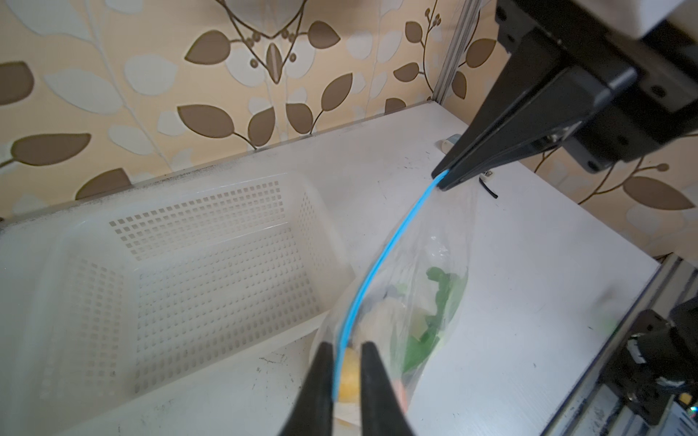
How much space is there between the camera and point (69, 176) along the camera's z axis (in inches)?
18.60

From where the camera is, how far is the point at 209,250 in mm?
437

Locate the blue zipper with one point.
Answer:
(380, 264)

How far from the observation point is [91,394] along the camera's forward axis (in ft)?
0.905

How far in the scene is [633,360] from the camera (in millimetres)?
385

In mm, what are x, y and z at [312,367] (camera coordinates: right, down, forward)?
(-11, 45, 78)

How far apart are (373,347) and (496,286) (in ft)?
1.520

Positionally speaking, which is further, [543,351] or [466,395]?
[543,351]

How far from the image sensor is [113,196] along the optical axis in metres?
0.494

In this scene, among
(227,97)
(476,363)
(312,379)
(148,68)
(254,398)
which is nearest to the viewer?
(312,379)

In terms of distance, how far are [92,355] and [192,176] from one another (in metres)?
0.357

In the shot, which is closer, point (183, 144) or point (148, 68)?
point (148, 68)

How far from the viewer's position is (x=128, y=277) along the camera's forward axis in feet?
1.279

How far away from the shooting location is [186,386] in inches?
9.40

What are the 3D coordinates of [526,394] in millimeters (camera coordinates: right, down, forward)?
(263, 244, 358)

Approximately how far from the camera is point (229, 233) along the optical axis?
44.6cm

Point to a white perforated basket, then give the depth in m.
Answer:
[189,264], 0.419 m

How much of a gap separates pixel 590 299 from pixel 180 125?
0.882 metres

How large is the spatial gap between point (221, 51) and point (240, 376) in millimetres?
535
